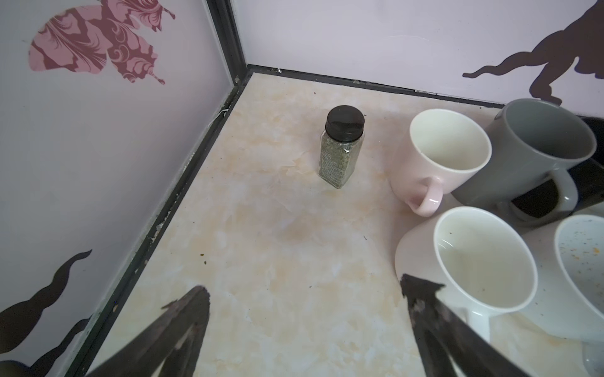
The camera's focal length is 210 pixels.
Q: which direction should the robot hand go, and how much, to face the spice jar located at (341, 153) straight on
A: 0.045 m right / 0.003 m up.
Q: What's the remaining forward stroke to the white mug located at (483, 261)?
A: 0.101 m.
Q: Does reaching the white mug located at (483, 261) mean moving the hand left or right?
A: Right.
Q: Please estimate how far the spice jar located at (341, 153) lies ahead of the gripper tips along its pointing axis.
A: 0.170 m.
